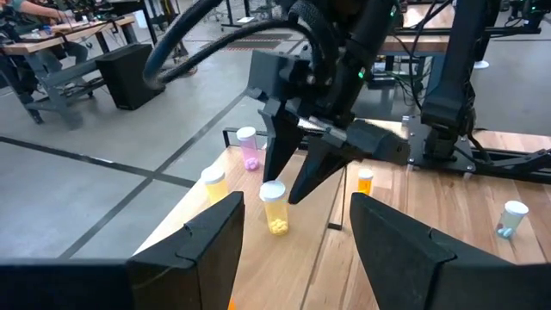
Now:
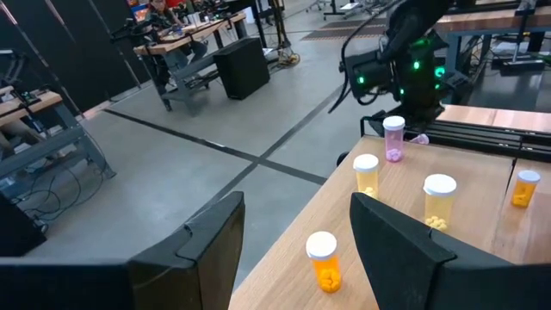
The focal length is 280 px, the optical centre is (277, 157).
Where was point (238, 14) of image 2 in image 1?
[124, 17]
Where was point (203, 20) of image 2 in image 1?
[80, 19]
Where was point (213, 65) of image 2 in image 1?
[97, 72]
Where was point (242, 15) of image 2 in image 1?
[130, 18]
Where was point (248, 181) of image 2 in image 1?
[141, 198]
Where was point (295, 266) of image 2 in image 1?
hidden
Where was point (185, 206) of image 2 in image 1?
[61, 236]
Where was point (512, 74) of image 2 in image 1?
[376, 88]
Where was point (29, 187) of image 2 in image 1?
out of view
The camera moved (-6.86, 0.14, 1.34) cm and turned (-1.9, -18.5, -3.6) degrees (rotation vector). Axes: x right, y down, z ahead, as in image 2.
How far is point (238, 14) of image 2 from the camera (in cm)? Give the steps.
In image 1: (124, 17)
Lens distortion: small
Corrected for the turn = (124, 17) rotated by (1.9, 18.5, 3.6) degrees = (233, 15)
Shift in x = 233 - 238 = -5 px, too small to triangulate
Estimated depth ~ 351.9 cm
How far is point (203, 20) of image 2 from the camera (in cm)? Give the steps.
In image 1: (80, 19)
Lens distortion: small
Corrected for the turn = (80, 19) rotated by (1.9, 18.5, 3.6) degrees = (199, 20)
Shift in x = 199 - 203 = -4 px, too small to triangulate
Estimated depth ~ 348.7 cm
